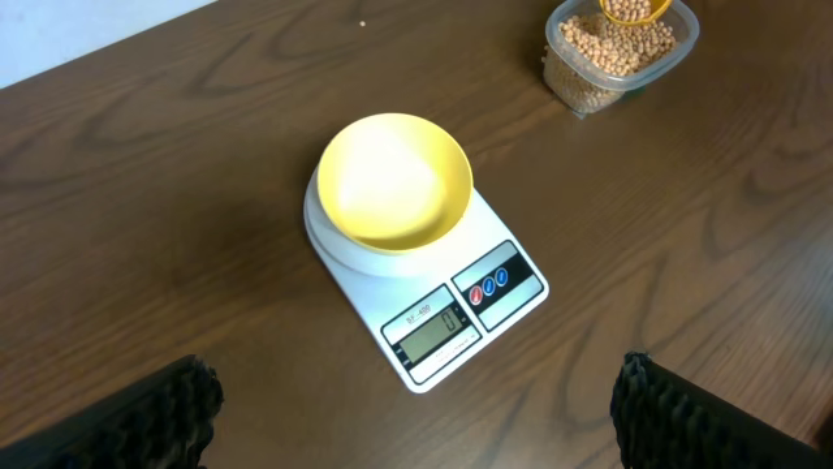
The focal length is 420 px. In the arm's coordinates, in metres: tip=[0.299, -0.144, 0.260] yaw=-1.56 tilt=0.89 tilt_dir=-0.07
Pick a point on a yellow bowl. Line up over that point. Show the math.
Yellow bowl: at (395, 170)
Where the gripper would land: (386, 415)
Gap right in the picture ≈ -0.002 m
Gap up in the picture ≈ 0.198 m
Picture right, in the arm's axes = (cos(yaw), sin(yaw)) = (cos(-1.56), sin(-1.56)) = (0.011, -1.000)
Picture up, in the arm's axes = (-sin(yaw), cos(yaw)) = (1.000, 0.011)
Move = gap right · picture right + gap up · picture up = -0.002 · (0.011, -1.000) + 0.198 · (1.000, 0.011) = (0.198, 0.004) m
Goal = tip + move = (0.299, -0.144) + (0.198, 0.004) = (0.497, -0.140) m
Distance to move = √(0.198² + 0.004²) = 0.198 m
Lined up already (within 0.02 m)? 0.198 ≥ 0.02, so no
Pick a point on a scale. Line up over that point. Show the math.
Scale: at (437, 297)
Where the gripper would land: (386, 415)
Gap right in the picture ≈ 0.038 m
Gap up in the picture ≈ 0.091 m
Picture right, in the arm's axes = (cos(yaw), sin(yaw)) = (cos(-1.56), sin(-1.56)) = (0.011, -1.000)
Picture up, in the arm's axes = (-sin(yaw), cos(yaw)) = (1.000, 0.011)
Move = gap right · picture right + gap up · picture up = 0.038 · (0.011, -1.000) + 0.091 · (1.000, 0.011) = (0.091, -0.037) m
Goal = tip + move = (0.299, -0.144) + (0.091, -0.037) = (0.390, -0.181) m
Distance to move = √(0.091² + (-0.037)²) = 0.098 m
Lined up already (within 0.02 m)? 0.098 ≥ 0.02, so no
